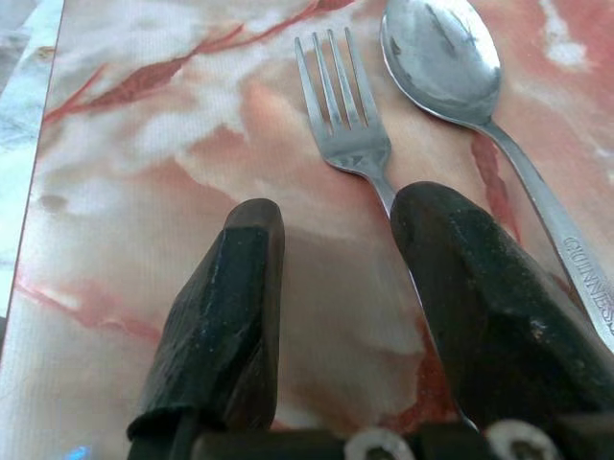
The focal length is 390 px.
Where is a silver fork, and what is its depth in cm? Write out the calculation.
Pixel: (357, 149)
Edges: (315, 137), (378, 115)
Size in pixels = √((378 − 315)² + (137 − 115)²) = 67 px
Physical size ≈ 2.2 cm
Depth = focal length × physical size / size in pixels = 390 × 2.2 / 67 = 12.8 cm
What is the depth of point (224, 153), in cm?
12.5
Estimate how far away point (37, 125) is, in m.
0.131
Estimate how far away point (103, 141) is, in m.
0.128
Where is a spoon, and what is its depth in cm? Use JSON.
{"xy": [439, 53], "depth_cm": 12.6}
